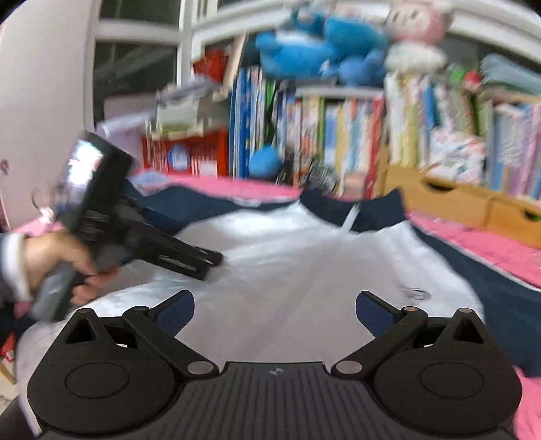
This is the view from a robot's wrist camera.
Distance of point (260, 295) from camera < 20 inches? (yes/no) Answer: yes
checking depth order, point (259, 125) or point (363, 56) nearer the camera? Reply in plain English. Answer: Of point (259, 125) and point (363, 56), the shallower in depth is point (363, 56).
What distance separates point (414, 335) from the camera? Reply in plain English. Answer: The camera is separated from point (414, 335) by 2.8 inches.
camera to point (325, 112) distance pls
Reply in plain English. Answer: The distance between the lens and point (325, 112) is 20.6 inches.
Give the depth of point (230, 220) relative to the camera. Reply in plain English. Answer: From where the picture was taken, point (230, 220) is about 14.6 inches away.
